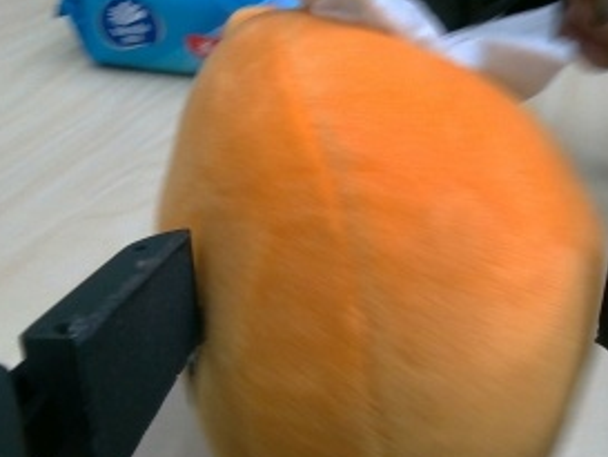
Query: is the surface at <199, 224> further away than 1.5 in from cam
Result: yes
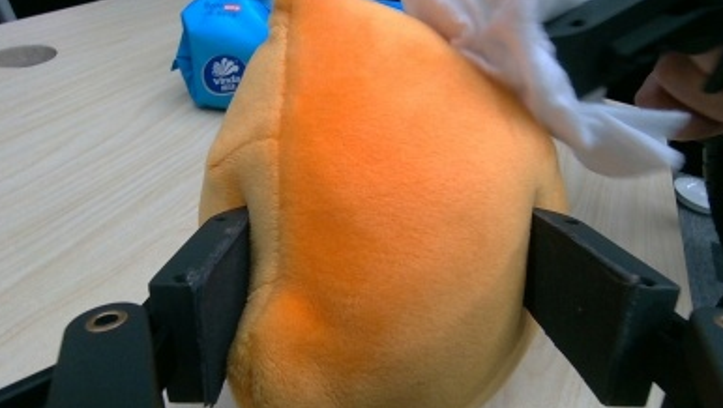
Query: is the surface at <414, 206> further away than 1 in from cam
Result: yes
